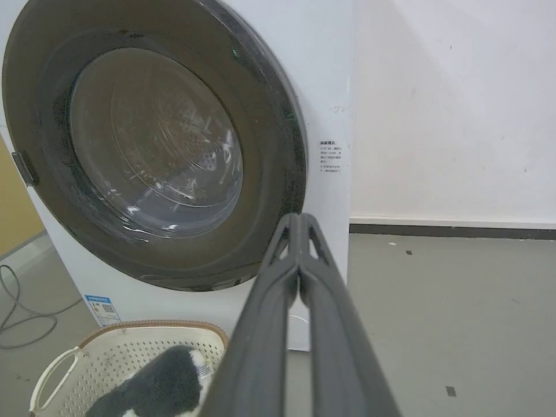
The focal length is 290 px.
Compute the depth of the spot at <46, 271> in camera coordinates. [inches]
Roughly 41.2in.
For this photo, is the spot at <345, 56> or the spot at <15, 264> closer to the camera?
The spot at <345, 56>.
Please estimate how far the spot at <31, 278> lies from the spot at <345, 56>. [inches]
Roughly 49.0in.
Of the spot at <292, 36> and the spot at <31, 278>, which one is farther from the camera?
The spot at <31, 278>.
The spot at <58, 359> is how far from the camera in inches?
Roughly 19.6in.
What's the distance from my viewpoint to the spot at <39, 240> in inches?
Roughly 44.8in.
Measure the spot at <39, 240> to the spot at <292, 36>, straight line. [inches]
Roughly 50.9in.
